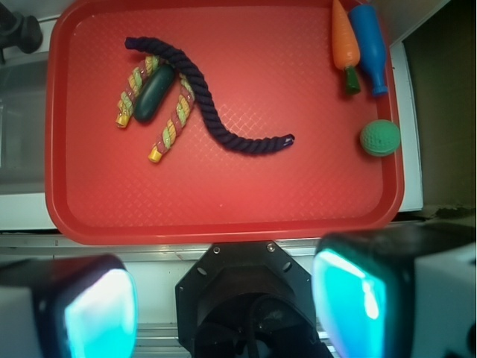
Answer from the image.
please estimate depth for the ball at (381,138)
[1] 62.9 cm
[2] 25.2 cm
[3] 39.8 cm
[2]
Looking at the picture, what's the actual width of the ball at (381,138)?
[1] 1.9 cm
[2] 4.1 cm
[2]
